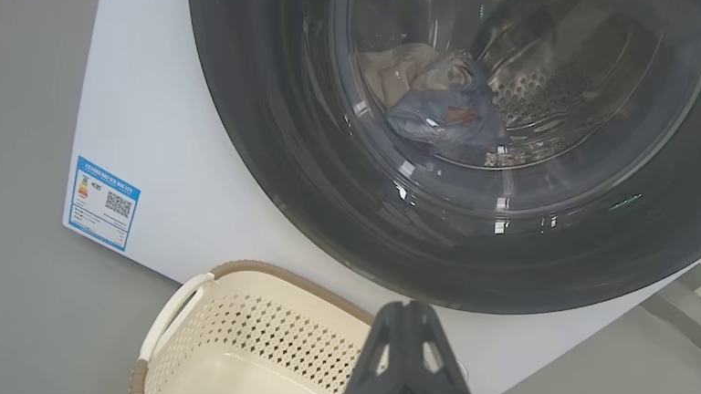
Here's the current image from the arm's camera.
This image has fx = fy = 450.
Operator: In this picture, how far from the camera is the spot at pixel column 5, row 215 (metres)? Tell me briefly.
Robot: Its depth is about 0.545 m.
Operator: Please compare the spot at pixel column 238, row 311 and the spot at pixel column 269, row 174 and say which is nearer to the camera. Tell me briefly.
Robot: The spot at pixel column 269, row 174 sits closer.
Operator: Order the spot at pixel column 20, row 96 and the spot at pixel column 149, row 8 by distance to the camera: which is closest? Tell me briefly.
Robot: The spot at pixel column 149, row 8 is nearer.
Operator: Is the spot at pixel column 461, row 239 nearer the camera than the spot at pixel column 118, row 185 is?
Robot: yes
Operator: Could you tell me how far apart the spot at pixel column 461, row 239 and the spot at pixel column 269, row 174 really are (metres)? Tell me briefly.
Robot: Best guess: 0.177 m.
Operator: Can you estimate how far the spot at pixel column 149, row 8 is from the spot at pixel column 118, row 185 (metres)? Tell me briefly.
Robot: I'd say 0.192 m.
